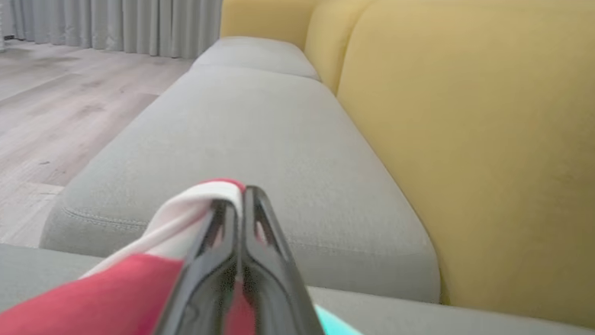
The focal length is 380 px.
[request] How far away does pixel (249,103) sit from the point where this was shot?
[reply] That's 942 mm.
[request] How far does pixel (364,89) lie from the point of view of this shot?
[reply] About 1134 mm from the camera.
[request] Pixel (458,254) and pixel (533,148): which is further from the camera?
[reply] Pixel (458,254) sits farther back.
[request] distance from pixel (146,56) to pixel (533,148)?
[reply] About 3331 mm apart.
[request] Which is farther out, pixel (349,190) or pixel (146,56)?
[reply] Pixel (146,56) is further away.
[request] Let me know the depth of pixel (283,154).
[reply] Somewhere near 675 mm.
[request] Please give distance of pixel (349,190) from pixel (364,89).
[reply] Just about 593 mm.
